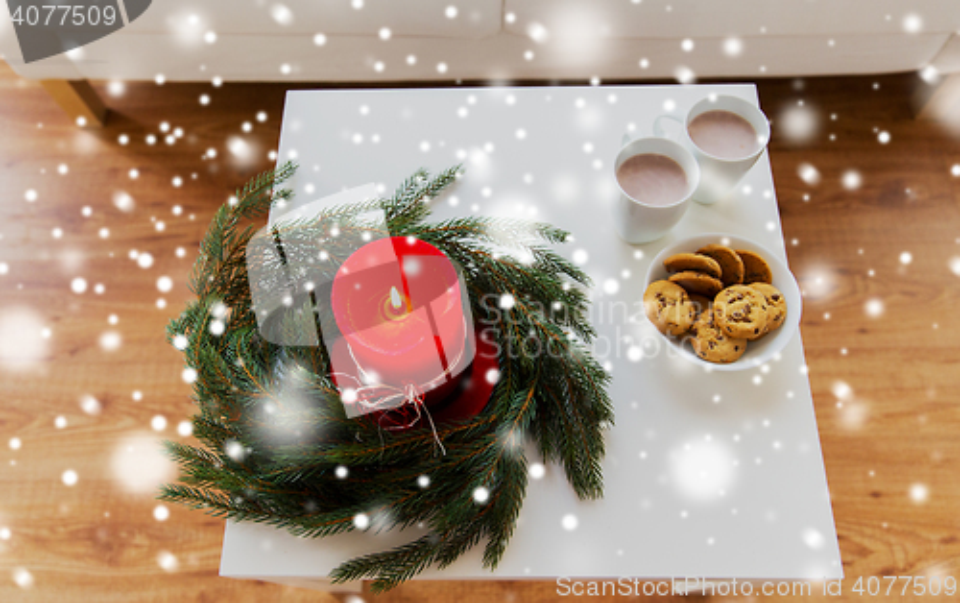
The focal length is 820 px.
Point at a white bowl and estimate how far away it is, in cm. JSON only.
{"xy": [780, 283], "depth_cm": 80.7}
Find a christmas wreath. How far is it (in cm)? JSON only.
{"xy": [371, 456], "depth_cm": 71.6}
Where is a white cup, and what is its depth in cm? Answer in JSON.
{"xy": [715, 164], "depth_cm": 84.4}
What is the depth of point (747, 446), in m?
0.834
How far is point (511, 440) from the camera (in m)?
0.742
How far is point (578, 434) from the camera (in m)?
0.781
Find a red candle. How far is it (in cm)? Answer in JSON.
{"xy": [404, 315], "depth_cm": 62.8}
